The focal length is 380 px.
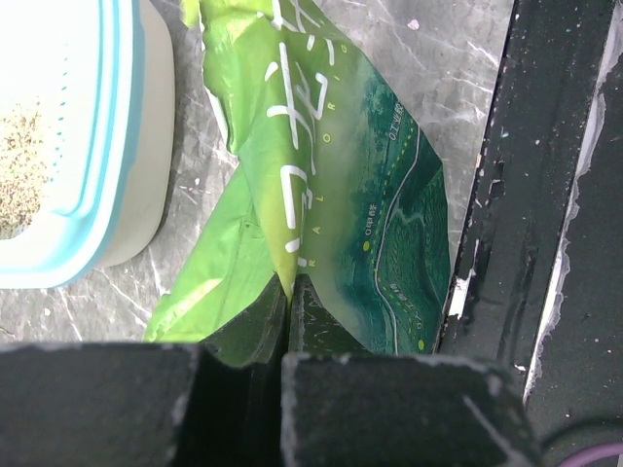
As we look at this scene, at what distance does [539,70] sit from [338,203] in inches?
8.62

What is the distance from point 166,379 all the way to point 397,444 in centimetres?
2.0

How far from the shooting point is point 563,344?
0.830ft

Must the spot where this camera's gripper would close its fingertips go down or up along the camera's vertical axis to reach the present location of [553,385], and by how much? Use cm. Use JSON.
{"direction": "down", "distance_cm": 8.3}

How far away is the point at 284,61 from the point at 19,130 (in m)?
0.518

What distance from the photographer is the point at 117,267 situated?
1.365ft

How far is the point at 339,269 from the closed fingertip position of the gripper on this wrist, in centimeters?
2.5

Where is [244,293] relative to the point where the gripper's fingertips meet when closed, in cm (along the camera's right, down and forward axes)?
(-2.1, 0.6, 0.6)

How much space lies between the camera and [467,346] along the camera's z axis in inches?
10.95

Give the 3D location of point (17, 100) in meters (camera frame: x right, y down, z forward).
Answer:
(-0.390, -0.180, 0.501)

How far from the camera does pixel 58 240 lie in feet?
0.968

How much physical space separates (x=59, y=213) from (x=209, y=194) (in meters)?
0.130

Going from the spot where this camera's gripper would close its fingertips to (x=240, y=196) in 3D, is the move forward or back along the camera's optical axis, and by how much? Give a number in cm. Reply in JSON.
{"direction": "forward", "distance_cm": 2.8}

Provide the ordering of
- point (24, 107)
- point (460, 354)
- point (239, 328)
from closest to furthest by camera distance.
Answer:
point (239, 328) < point (460, 354) < point (24, 107)

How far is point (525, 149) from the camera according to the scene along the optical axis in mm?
275

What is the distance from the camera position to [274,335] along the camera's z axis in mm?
87

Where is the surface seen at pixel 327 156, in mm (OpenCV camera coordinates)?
(7, -34, 161)

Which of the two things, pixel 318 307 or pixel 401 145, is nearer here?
pixel 318 307

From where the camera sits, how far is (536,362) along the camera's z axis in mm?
257

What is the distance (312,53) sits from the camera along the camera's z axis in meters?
0.156

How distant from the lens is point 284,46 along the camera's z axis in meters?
0.142

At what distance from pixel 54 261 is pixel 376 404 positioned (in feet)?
1.140

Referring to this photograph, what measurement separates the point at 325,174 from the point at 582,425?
242mm

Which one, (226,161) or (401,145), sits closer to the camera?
(401,145)

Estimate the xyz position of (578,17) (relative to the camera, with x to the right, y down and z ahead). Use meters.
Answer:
(0.191, -0.156, 0.269)

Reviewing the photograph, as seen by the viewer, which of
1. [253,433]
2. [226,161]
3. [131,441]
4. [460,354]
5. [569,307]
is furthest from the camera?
[226,161]

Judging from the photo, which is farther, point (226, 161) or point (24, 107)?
point (24, 107)
